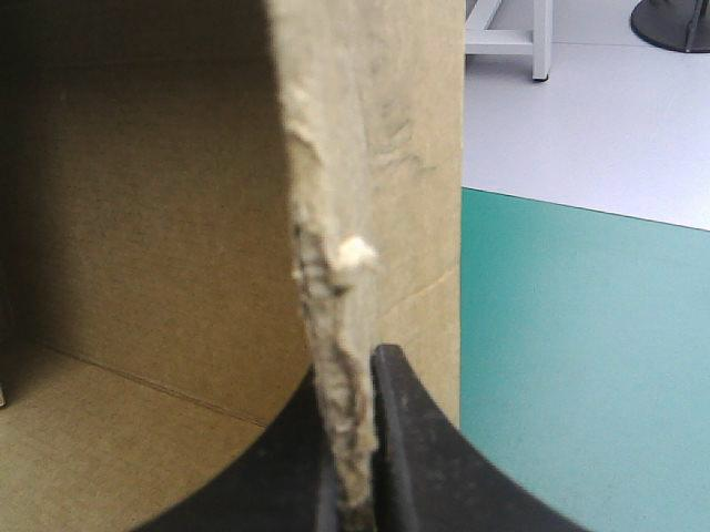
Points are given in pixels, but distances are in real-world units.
- The spot at (576,320) from the spot at (688,144), distance?
- About 1552mm.
- The spot at (620,222) from the spot at (683,192), distance?
- About 1261mm.
- The spot at (533,478) from the spot at (490,235), distance?
- About 278mm.
- How far into the scene is the spot at (584,63), counting from the camera?
- About 2187mm.
- Distance from camera to the spot at (683,192): does it exceed 2300mm? Write 1 for yes and 0 for no.
- 0
- What's the depth of the spot at (620,222) in this frame?
- About 635mm.
